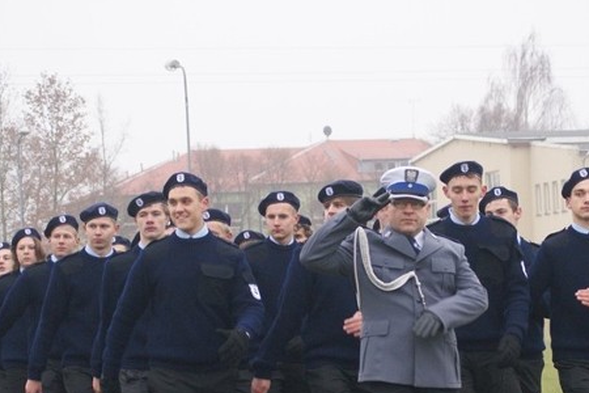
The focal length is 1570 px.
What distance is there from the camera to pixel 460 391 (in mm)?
9888

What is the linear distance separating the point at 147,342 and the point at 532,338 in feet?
9.20

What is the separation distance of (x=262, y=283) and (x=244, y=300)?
2204 millimetres

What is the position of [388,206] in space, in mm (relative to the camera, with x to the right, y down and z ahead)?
(561, 59, 9400)

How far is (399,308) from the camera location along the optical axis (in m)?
9.12

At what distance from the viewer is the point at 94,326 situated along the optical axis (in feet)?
38.4

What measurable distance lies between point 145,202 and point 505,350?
298 cm

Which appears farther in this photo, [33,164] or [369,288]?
[33,164]

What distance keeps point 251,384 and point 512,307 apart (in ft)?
6.15

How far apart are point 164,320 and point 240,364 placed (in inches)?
48.7

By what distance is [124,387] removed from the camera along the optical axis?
10249mm

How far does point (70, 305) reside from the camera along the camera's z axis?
11.8 metres

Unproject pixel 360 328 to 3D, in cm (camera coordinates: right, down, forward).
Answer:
(39, 79, 934)

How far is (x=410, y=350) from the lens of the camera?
29.6 ft

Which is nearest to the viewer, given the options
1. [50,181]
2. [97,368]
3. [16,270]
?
[97,368]

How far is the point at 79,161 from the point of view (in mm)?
61118

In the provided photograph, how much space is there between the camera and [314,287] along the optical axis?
33.5 ft

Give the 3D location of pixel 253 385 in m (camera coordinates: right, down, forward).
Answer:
(-0.27, 1.23, 10.20)

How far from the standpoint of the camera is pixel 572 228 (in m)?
10.5

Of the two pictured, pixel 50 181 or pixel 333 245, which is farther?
pixel 50 181

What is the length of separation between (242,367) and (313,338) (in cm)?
207

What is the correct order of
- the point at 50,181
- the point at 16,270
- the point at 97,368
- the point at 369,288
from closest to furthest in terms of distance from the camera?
the point at 369,288, the point at 97,368, the point at 16,270, the point at 50,181

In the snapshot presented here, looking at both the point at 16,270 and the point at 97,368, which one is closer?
the point at 97,368
